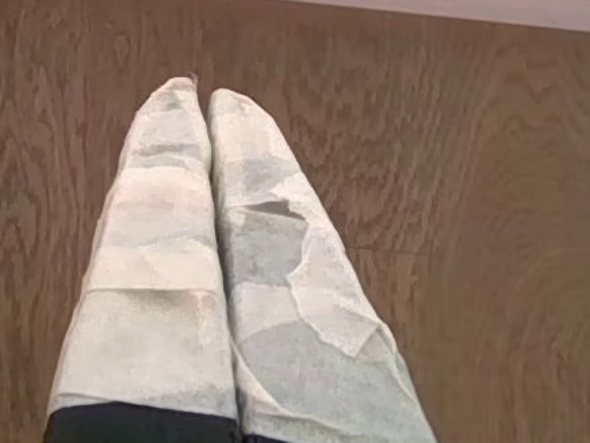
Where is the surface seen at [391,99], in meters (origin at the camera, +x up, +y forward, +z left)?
(0.114, 0.838, -0.085)

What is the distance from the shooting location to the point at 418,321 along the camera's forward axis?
796mm

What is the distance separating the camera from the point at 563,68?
884mm

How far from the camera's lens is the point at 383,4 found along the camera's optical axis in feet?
2.79

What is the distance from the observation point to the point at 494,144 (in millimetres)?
851

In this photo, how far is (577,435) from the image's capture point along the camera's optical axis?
81.1 cm

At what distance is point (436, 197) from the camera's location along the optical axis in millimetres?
826

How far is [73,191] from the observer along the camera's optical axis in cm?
75.3

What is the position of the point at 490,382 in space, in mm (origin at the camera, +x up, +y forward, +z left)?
(-136, 802, -161)

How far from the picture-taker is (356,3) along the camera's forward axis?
2.771 ft

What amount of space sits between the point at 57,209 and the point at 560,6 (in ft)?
1.64

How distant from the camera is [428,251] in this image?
81.3 cm

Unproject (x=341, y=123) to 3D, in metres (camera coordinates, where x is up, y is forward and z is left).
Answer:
(0.090, 0.822, -0.039)

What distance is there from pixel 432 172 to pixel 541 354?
18.2 centimetres
